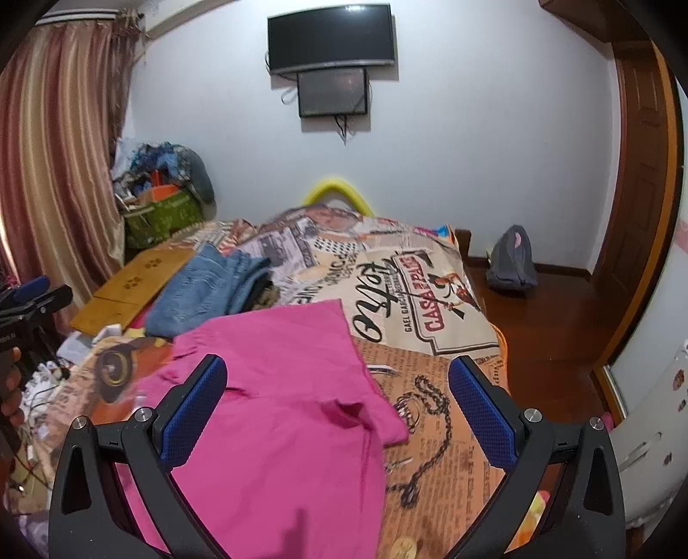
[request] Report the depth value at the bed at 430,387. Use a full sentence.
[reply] The depth of the bed at 430,387 is 37.0 cm.
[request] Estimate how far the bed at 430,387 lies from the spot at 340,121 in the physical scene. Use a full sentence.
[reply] The estimated distance from the bed at 430,387 to the spot at 340,121 is 147.9 cm.
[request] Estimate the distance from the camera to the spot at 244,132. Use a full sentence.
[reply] The range from the camera to the spot at 244,132 is 144.1 cm.
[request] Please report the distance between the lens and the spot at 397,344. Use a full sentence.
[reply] From the viewpoint of this photo, the spot at 397,344 is 43.9 cm away.
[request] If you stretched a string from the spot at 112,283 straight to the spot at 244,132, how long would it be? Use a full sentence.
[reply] distance from the spot at 112,283 to the spot at 244,132 is roughly 123.0 cm
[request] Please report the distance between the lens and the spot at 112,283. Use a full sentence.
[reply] The spot at 112,283 has a depth from the camera of 74.9 cm.
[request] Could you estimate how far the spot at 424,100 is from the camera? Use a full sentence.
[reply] The estimated depth of the spot at 424,100 from the camera is 118.0 cm.
